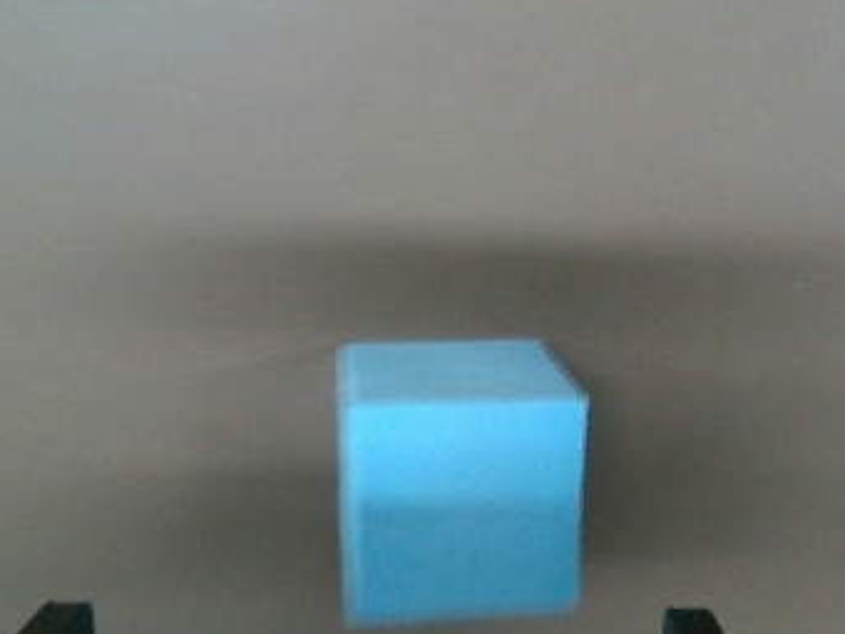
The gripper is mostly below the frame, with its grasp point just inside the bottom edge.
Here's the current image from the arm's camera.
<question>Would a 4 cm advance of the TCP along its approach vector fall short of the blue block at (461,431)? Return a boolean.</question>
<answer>True</answer>
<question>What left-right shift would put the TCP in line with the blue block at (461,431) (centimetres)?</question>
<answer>1.4 cm to the right</answer>
